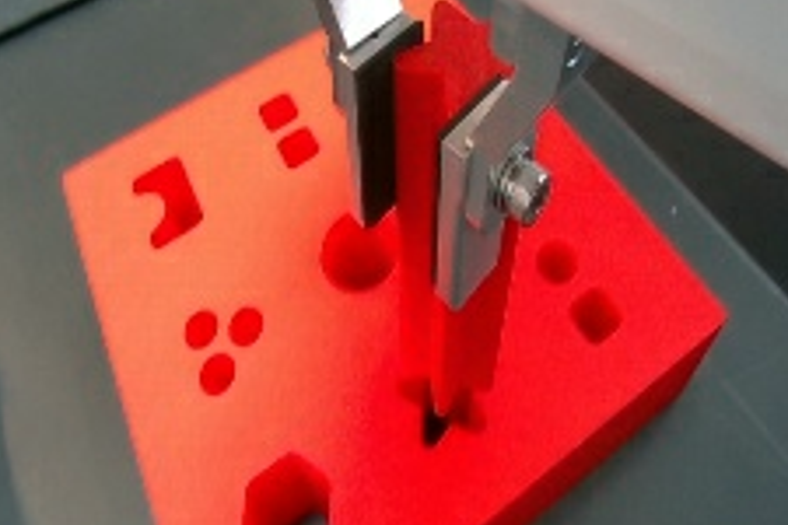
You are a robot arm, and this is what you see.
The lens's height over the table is 24cm.
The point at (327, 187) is 5cm above the table.
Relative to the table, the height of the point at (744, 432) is 0cm.
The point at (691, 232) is 0cm above the table.
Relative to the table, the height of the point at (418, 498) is 5cm.
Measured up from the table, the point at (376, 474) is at 5cm.
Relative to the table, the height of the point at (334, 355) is 5cm.
